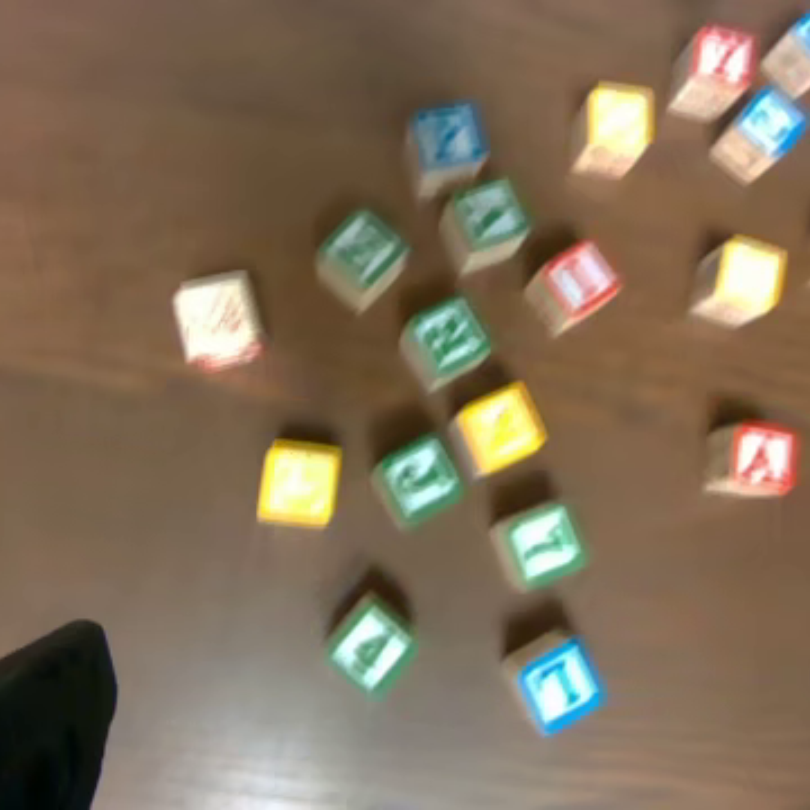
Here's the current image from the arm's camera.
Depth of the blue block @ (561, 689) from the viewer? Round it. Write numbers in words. Thirty-one centimetres.
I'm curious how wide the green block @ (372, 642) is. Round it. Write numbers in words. Three centimetres.
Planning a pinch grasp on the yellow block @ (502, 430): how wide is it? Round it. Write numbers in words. Four centimetres.
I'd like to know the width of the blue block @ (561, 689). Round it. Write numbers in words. Three centimetres.
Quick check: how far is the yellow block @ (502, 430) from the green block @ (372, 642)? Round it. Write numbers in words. Eleven centimetres.
